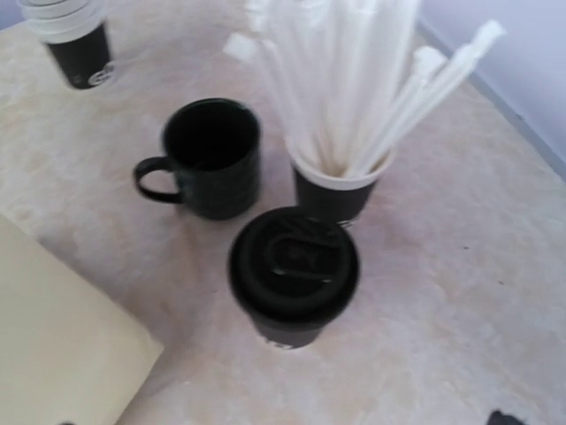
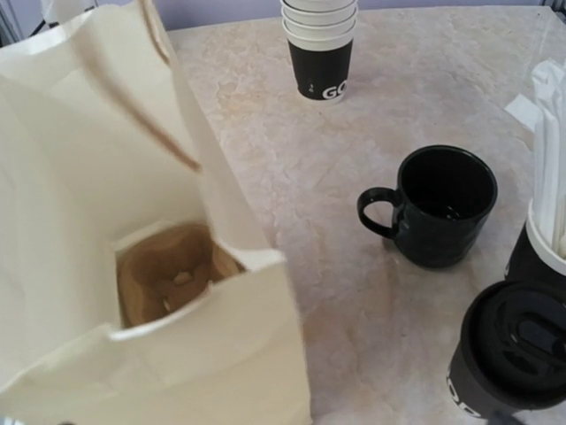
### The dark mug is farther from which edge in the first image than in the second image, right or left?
right

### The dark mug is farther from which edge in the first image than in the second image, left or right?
right

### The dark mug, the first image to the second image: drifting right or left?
right

